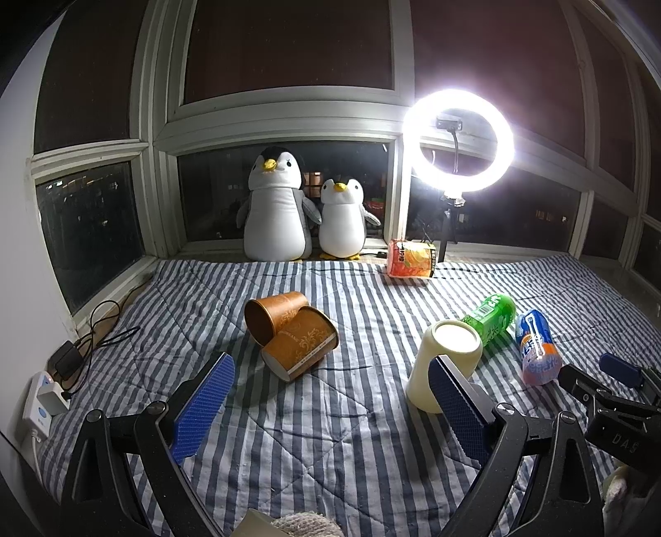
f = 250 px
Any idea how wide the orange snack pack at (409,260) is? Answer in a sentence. I'd estimate 75 millimeters.
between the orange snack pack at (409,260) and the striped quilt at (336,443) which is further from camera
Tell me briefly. the orange snack pack
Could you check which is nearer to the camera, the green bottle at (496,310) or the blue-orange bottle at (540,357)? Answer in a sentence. The blue-orange bottle is nearer.
